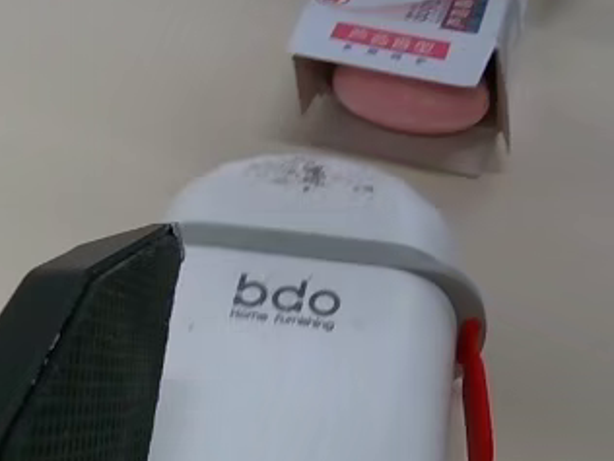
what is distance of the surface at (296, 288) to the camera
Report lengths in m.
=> The surface at (296, 288) sits about 0.134 m away.
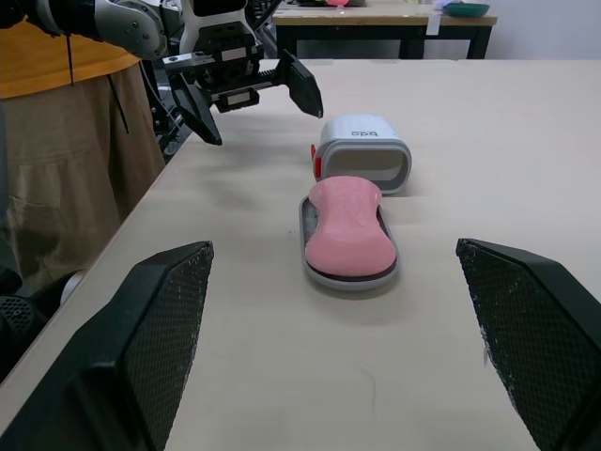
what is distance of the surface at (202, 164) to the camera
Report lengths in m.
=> The surface at (202, 164) sits about 0.351 m away.
